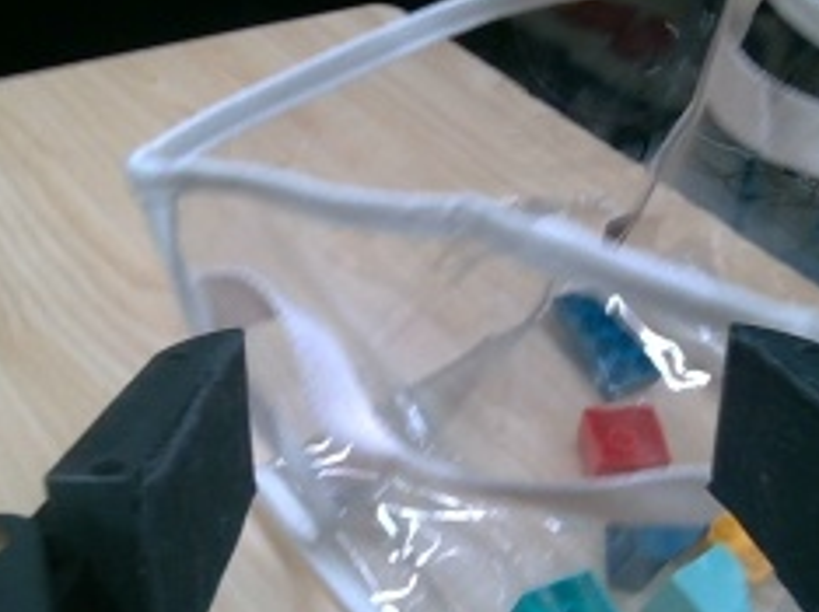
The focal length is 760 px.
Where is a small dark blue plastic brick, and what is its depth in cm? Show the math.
Position in the image: (600, 344)
Opposite edges: (579, 359), (623, 325)
Apparent size = √((623 − 579)² + (359 − 325)²) = 56 px
Actual size ≈ 3.0 cm
Distance = focal length × actual size / apparent size = 760 × 3.0 / 56 = 40.7 cm
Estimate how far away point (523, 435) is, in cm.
35.8
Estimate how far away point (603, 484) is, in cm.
16.3
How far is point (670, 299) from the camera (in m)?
0.144
